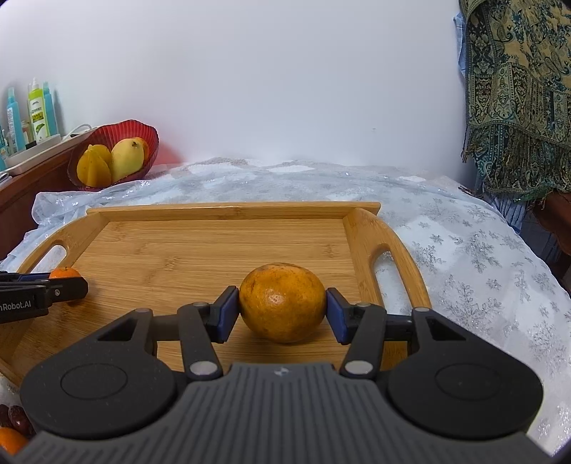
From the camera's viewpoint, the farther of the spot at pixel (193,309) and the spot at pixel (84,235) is the spot at pixel (84,235).
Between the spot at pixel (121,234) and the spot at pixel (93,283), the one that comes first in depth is the spot at pixel (93,283).
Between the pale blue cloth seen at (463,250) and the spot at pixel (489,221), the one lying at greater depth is the spot at pixel (489,221).
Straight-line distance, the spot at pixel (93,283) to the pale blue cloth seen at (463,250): 39 cm.
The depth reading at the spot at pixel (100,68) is 49 cm.
